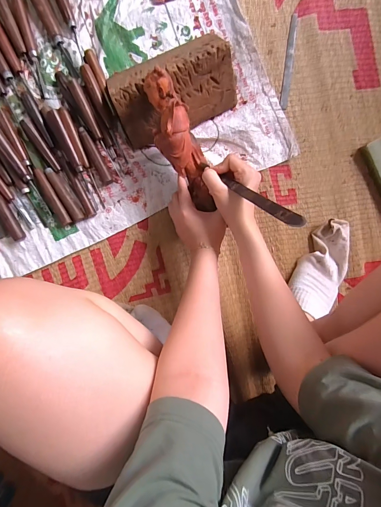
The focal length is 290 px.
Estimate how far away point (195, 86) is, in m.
0.46
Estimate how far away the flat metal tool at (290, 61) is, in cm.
53.4
